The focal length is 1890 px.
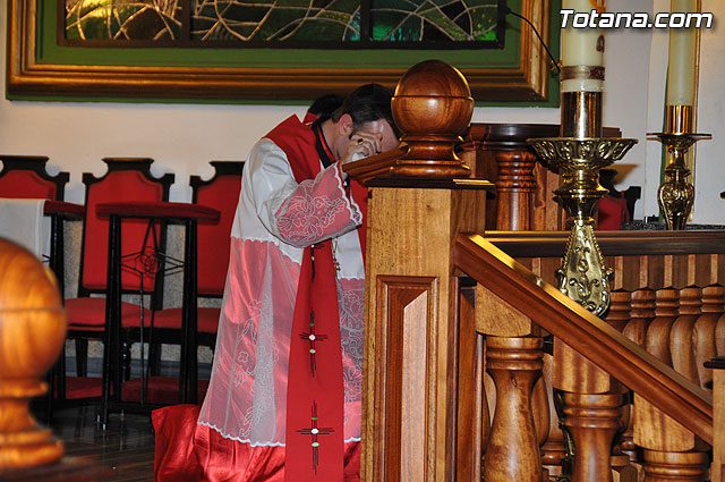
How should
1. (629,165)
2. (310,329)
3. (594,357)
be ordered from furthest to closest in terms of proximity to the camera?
(629,165) → (310,329) → (594,357)

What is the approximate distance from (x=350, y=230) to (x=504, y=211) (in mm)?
750

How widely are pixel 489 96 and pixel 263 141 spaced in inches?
200

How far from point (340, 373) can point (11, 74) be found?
675cm

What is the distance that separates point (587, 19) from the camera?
3273 millimetres

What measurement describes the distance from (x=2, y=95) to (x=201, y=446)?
6.63m

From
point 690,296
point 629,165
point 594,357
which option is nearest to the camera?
point 594,357

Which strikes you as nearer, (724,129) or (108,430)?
(724,129)

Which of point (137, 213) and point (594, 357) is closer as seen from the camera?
point (594, 357)

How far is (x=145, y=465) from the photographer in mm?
7789

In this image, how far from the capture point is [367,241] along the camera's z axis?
127 inches

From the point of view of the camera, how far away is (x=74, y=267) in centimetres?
1159

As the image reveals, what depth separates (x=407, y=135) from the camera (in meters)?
3.14

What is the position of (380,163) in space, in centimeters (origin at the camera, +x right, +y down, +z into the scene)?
(3, -14, 355)

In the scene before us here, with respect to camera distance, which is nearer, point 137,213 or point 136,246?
point 137,213

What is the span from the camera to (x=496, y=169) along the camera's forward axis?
4.88 m

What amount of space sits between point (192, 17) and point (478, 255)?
8723 millimetres

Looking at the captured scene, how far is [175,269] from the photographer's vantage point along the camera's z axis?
11381 millimetres

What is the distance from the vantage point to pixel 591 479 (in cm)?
284

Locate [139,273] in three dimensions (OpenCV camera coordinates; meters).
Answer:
(-1.24, 0.18, 10.53)

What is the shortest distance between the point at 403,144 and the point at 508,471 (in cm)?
60

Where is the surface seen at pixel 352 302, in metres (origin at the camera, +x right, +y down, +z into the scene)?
(-0.03, 0.19, 5.73)

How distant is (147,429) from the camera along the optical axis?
925cm
